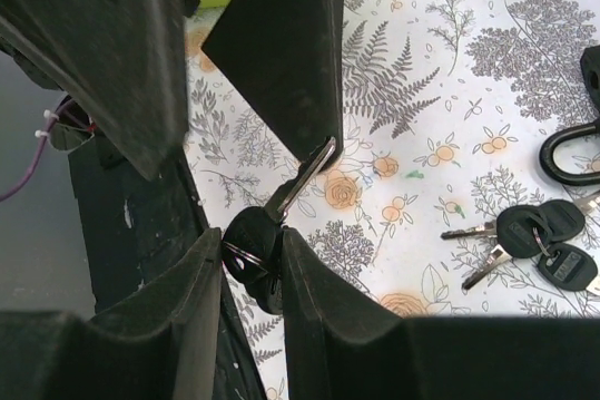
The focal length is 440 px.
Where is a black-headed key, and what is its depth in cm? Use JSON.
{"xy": [569, 267], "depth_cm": 26.1}
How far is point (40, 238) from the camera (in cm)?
46.8
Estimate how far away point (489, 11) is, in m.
0.356
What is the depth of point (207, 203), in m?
0.396
